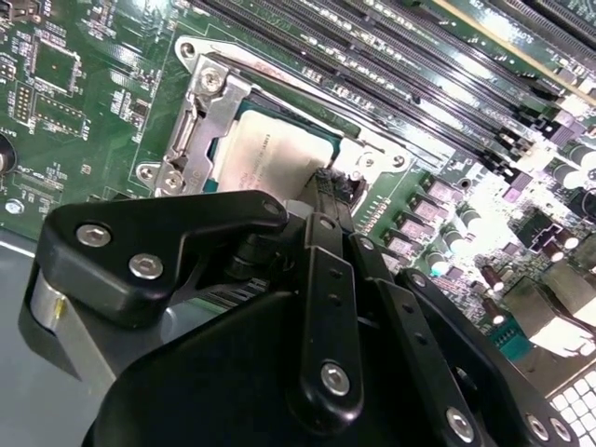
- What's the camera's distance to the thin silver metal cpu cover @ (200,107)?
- 14.5 centimeters or so.
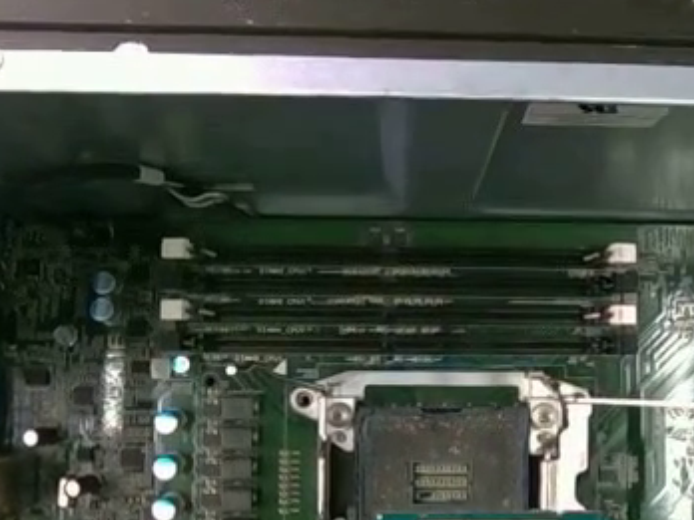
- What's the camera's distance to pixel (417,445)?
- 26.3 centimeters or so.
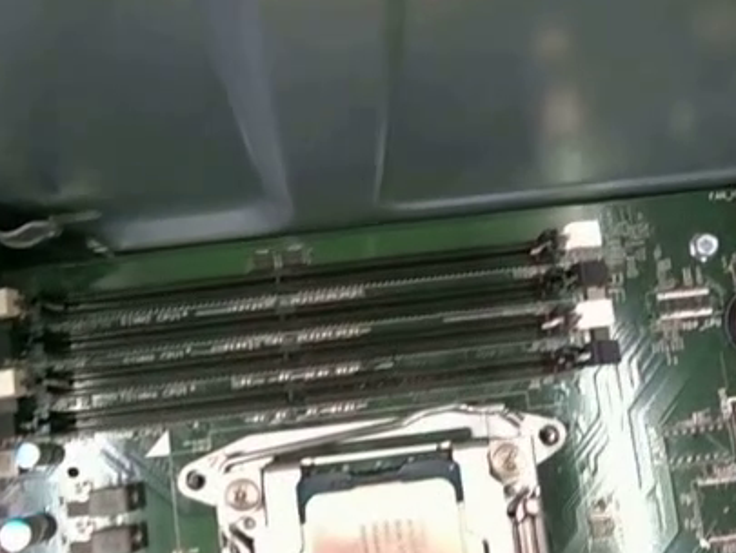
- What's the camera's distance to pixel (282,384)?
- 18.9 centimeters or so.
